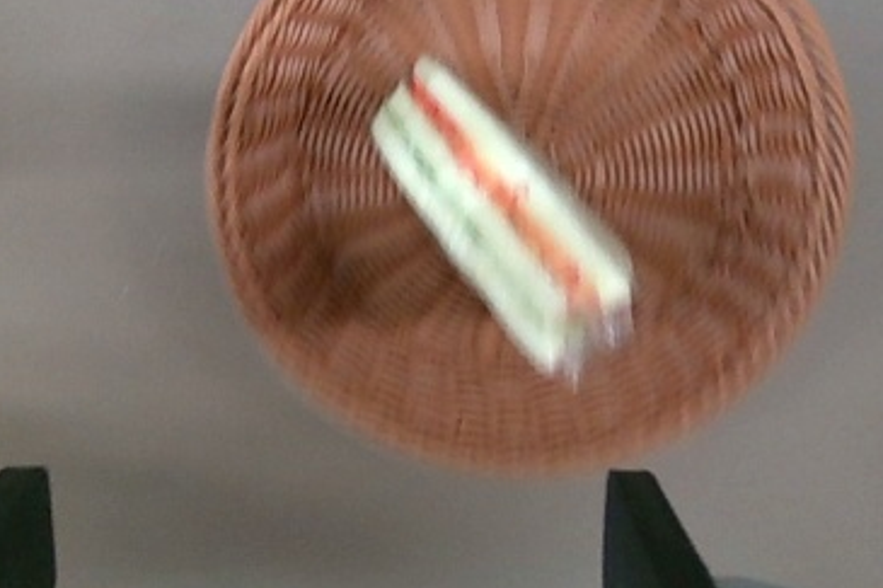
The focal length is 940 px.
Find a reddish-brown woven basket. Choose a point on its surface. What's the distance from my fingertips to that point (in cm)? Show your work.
Where the fingertips would meet: at (336, 482), depth ≈ 16.3 cm
Reddish-brown woven basket: at (606, 10), depth ≈ 44.8 cm
Ahead = object depth − fingertip depth = 44.8 − 16.3 = 28.5 cm
Right of the fingertips ≈ 10.8 cm
Down from the fingertips ≈ -13.4 cm
Total distance = √(ahead² + right² + down²) = √(28.5² + 10.8² + (-13.4)²) = 33.3 cm
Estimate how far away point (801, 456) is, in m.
0.520
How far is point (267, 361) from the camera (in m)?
0.519
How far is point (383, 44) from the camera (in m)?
0.457
